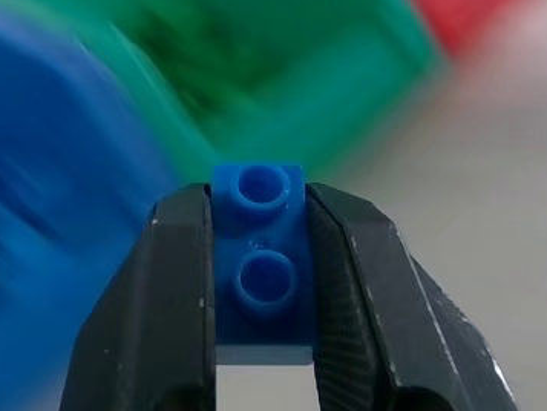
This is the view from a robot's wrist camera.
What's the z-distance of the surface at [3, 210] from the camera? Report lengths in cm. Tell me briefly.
That's 19.6 cm.
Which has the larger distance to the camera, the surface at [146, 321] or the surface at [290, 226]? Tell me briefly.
The surface at [290, 226] is deeper.
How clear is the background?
Very blurry, with streaks
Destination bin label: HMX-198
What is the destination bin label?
HMX-198
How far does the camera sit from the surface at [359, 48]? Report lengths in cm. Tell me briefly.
22.4 cm or so.
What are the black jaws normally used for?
Gripping and holding things
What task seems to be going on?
A small blue toy brick is being picked up and moved, perhaps for sorting.
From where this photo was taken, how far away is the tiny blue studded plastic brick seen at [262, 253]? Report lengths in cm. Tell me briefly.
The depth is 8.4 cm.
